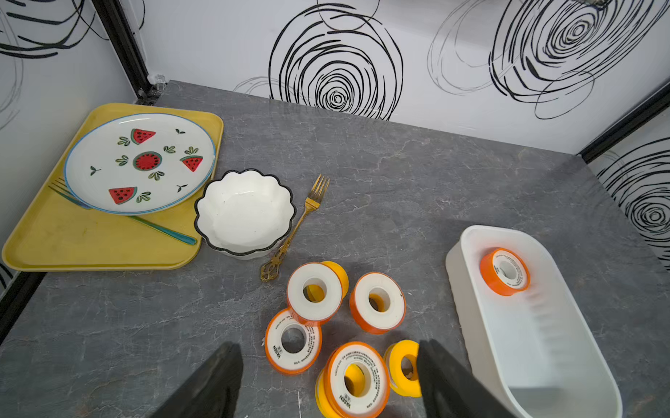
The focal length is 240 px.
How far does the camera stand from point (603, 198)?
2.091ft

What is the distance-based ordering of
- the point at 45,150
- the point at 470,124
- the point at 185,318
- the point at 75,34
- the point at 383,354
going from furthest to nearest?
the point at 470,124 > the point at 75,34 > the point at 45,150 > the point at 383,354 > the point at 185,318

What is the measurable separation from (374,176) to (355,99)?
0.217 metres

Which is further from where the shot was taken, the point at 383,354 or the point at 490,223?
the point at 490,223

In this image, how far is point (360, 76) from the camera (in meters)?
0.570

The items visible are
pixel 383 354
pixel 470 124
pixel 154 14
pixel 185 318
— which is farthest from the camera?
pixel 470 124

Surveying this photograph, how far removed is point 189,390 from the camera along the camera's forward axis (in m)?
0.065

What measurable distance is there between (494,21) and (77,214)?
79.1 centimetres

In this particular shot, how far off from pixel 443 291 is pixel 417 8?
1.629 feet

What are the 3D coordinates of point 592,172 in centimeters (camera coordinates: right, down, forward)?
(76.3, -10.2, 74.4)

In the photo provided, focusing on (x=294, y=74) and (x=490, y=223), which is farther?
(x=294, y=74)

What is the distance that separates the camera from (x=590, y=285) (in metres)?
0.472

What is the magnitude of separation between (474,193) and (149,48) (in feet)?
2.470

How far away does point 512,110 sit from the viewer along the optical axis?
2.116 ft

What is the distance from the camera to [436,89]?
598 mm

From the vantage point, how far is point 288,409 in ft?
0.904

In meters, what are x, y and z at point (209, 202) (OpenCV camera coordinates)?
(-0.189, -0.009, 0.361)

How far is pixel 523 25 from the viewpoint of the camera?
509 millimetres

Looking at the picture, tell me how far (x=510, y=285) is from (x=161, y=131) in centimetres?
65.2

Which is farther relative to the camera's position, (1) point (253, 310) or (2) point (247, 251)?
(2) point (247, 251)

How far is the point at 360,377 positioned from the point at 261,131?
445 millimetres

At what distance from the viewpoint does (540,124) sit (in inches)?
26.64

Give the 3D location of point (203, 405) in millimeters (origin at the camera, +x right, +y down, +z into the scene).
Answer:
(-37, 52, 67)
